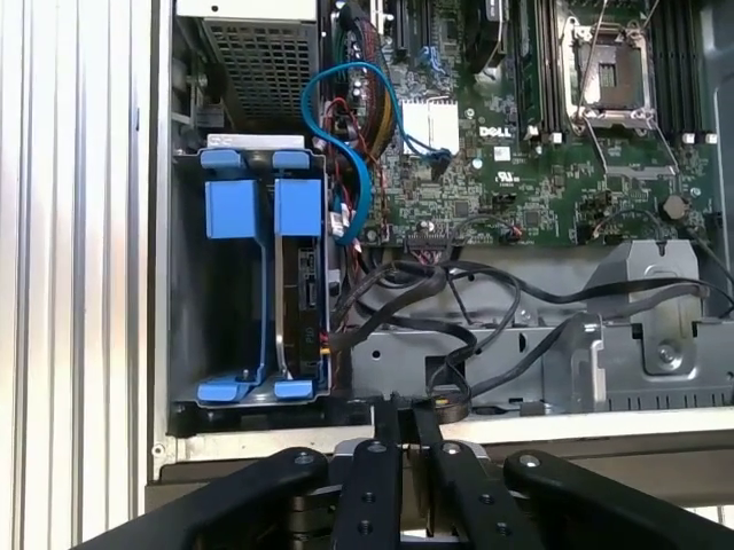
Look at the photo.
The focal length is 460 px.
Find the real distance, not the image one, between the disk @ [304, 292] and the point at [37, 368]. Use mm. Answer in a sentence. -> They're about 248 millimetres apart.
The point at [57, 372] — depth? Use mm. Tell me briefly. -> About 329 millimetres from the camera.
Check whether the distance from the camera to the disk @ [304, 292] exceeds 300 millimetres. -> no
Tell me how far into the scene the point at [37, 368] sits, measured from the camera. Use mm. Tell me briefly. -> Roughly 327 millimetres.
